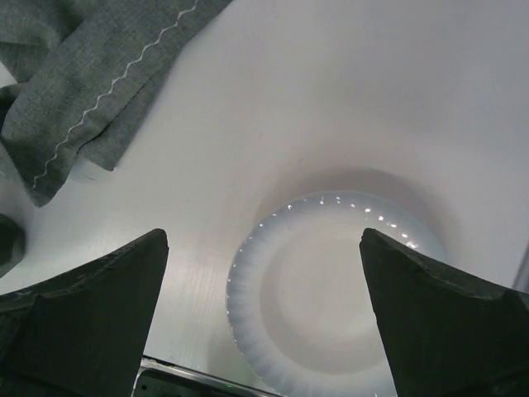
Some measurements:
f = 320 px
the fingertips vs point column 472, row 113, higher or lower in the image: lower
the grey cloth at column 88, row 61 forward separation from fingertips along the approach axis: 23 cm
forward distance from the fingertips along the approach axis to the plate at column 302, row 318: 3 cm
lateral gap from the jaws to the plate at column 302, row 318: right by 4 cm
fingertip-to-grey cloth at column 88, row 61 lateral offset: left by 18 cm
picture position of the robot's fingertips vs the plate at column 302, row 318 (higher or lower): higher
